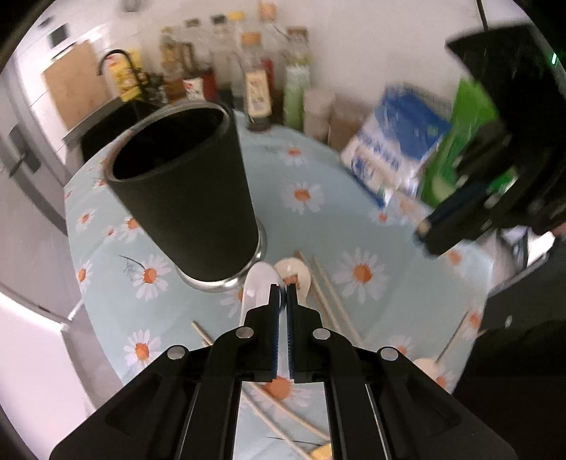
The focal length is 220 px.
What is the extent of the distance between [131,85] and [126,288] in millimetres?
942

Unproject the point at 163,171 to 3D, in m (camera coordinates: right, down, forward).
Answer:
(-0.064, -0.035, 0.100)

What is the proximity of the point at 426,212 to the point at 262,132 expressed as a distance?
12.80 inches

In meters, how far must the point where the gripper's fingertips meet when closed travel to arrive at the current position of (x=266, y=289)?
0.014

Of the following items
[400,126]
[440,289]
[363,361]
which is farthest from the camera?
[400,126]

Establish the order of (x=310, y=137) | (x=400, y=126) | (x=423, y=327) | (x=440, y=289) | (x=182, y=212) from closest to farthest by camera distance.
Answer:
(x=182, y=212) < (x=423, y=327) < (x=440, y=289) < (x=400, y=126) < (x=310, y=137)

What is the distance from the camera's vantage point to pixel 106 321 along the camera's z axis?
0.203 m

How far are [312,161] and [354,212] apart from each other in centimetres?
11.7

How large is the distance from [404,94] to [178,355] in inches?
14.38

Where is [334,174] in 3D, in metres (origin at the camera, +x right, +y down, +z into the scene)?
(0.076, -0.095, 0.321)

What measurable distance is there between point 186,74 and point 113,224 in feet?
1.269

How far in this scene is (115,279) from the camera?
0.771ft

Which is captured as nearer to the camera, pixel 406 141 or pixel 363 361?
pixel 363 361

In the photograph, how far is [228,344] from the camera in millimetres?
73

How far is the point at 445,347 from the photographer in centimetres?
18.3

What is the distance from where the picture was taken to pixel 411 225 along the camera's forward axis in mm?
272

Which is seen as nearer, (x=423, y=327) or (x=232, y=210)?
(x=232, y=210)

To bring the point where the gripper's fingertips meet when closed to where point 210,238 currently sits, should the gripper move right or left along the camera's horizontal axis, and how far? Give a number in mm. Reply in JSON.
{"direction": "left", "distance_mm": 57}

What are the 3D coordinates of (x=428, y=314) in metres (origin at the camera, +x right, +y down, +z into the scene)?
(0.171, 0.093, 0.207)

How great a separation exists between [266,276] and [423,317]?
0.200 metres

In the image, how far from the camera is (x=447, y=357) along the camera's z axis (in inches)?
6.91

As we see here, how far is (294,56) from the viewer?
26.7 cm

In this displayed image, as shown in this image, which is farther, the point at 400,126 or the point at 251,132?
the point at 251,132

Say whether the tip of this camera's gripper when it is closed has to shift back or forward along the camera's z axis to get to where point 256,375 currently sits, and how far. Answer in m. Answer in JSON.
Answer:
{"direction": "back", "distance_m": 0.064}

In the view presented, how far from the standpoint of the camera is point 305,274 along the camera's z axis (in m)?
0.231

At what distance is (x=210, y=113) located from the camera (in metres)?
0.151

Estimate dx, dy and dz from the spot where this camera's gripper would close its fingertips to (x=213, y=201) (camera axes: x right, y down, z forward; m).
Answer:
(-0.047, -0.059, 0.009)
